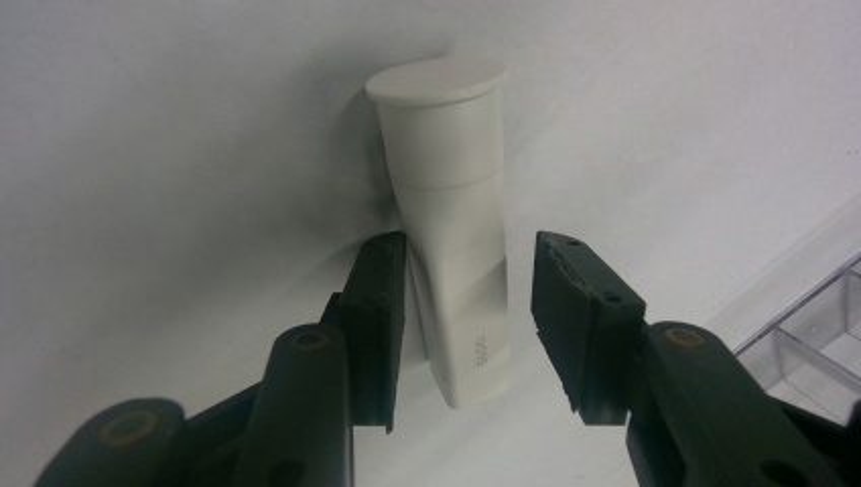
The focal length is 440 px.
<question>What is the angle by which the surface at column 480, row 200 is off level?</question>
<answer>Roughly 3 deg.</answer>
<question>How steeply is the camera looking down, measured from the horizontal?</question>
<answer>Roughly 56 deg.</answer>
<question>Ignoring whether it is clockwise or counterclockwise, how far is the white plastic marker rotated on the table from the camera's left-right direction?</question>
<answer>Roughly 81 deg.</answer>
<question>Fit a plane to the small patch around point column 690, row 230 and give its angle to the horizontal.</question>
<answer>Roughly 0 deg.</answer>
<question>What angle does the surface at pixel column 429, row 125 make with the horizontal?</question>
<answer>Roughly 30 deg.</answer>
